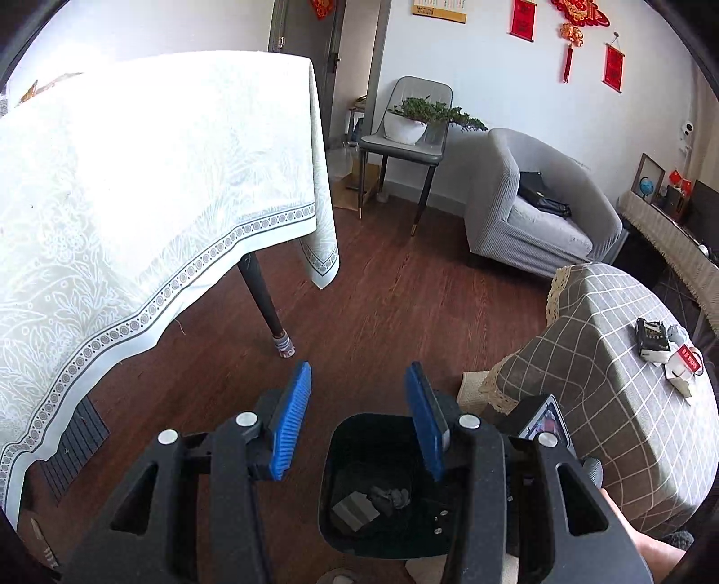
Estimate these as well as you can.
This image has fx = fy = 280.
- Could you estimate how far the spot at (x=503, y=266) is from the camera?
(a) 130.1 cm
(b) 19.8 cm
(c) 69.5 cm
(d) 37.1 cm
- a
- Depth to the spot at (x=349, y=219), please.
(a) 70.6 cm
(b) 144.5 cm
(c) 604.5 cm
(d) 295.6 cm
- b
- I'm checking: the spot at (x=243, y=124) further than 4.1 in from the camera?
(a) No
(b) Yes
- b
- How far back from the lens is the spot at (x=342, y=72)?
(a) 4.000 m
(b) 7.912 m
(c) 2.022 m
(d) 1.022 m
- c
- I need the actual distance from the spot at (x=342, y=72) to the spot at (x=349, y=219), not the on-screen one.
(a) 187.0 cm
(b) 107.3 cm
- a
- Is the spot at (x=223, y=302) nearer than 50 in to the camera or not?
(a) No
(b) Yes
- b
